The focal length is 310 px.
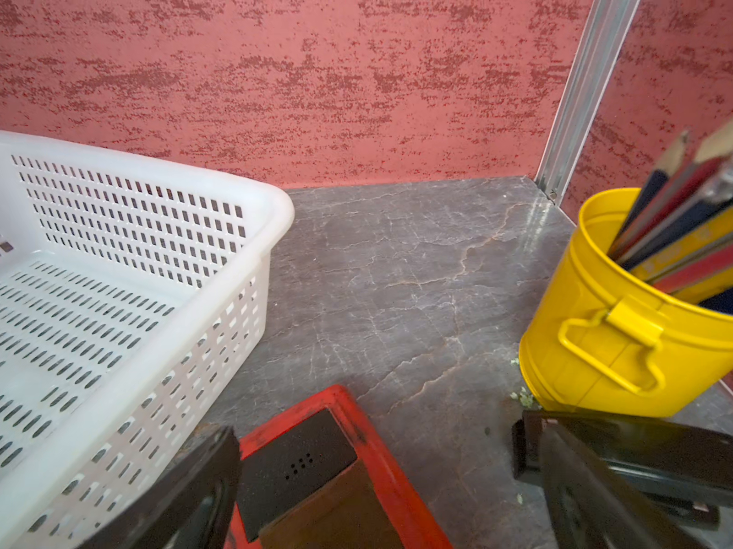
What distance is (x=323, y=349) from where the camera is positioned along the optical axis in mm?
244

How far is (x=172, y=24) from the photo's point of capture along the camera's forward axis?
331 mm

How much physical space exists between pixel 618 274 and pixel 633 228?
0.062 feet

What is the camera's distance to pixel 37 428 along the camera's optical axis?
207 millimetres

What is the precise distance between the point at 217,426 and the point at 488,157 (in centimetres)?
44.1

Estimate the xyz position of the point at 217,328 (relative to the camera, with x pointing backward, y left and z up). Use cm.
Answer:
(-17.6, 8.1, -2.7)

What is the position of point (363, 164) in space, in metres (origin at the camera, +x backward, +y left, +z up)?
(-0.440, 0.003, 0.147)

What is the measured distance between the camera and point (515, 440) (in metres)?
0.184

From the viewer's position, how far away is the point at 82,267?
0.317 m

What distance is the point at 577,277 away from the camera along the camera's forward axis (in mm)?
152

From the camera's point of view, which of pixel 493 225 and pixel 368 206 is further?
pixel 368 206

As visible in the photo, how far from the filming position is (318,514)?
0.146m

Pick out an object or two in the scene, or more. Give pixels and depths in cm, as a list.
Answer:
- black stapler (664,456): 14.1 cm
- basket (255,266): 16.7 cm
- red multimeter (369,446): 16.5 cm

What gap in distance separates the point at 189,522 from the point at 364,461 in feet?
0.306

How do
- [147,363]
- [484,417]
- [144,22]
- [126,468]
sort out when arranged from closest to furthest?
[147,363], [126,468], [484,417], [144,22]

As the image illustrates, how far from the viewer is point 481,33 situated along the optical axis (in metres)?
0.345

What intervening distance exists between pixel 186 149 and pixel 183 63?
9.6 cm

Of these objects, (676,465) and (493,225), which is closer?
(676,465)
